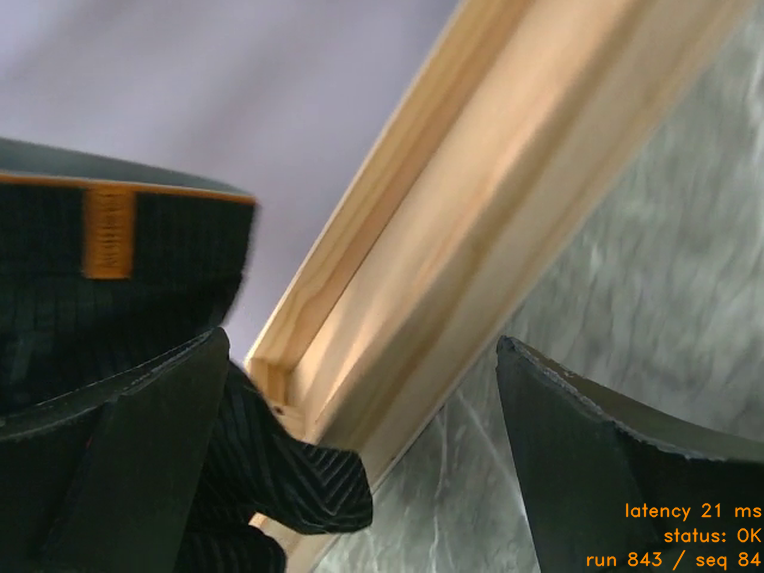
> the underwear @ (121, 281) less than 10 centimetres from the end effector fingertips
Yep
